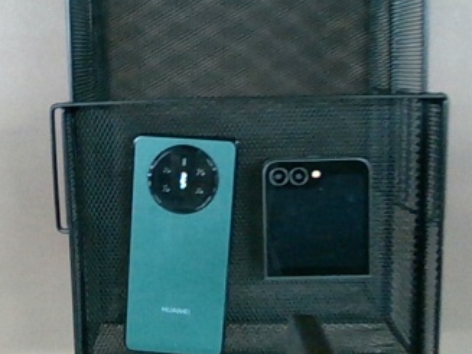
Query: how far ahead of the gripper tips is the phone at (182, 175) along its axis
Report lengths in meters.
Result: That'd be 0.217 meters.
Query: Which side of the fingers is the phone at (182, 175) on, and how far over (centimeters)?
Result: My estimate is 2.5 centimeters right.
